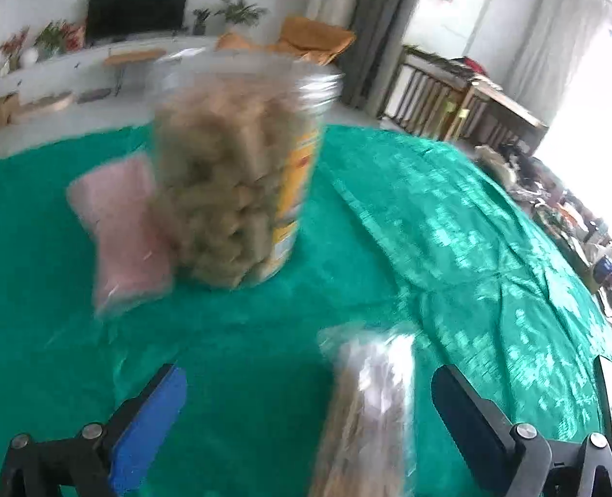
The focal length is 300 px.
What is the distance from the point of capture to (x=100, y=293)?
0.159 meters

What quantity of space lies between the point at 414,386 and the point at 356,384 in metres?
0.062

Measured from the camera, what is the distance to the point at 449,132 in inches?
69.82

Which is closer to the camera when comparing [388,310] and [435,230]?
[388,310]

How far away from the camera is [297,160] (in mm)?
156

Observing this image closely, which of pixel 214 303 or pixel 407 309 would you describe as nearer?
pixel 214 303

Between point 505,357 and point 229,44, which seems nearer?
point 505,357

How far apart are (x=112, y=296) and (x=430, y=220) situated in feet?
1.088

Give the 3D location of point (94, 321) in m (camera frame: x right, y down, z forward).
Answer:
(-0.140, 0.044, 0.158)

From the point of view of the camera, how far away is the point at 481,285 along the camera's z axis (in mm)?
281

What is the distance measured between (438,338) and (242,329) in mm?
153

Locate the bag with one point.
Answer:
(366, 439)

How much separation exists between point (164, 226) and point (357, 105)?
2.451 metres

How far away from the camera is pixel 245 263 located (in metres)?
0.191

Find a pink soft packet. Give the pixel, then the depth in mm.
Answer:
(123, 234), 186 mm

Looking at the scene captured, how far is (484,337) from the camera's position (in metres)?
0.229

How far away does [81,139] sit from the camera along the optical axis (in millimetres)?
307

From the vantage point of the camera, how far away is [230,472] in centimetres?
12.1

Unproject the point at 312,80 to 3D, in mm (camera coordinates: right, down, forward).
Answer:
(3, -86, 136)
